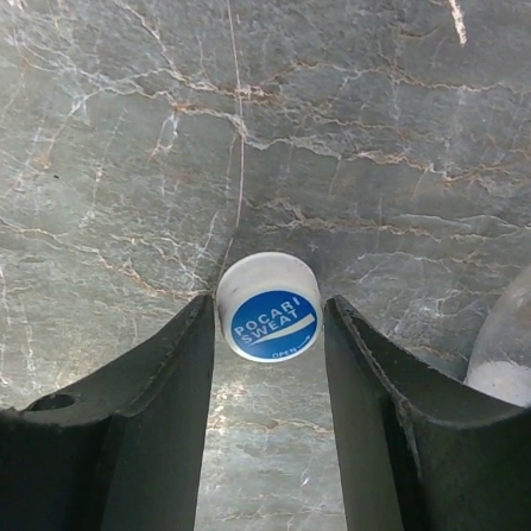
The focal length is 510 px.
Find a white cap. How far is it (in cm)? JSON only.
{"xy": [267, 288], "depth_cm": 13.6}
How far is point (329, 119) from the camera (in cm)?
13.0
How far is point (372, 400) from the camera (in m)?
0.07
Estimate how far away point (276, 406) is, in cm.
18.4
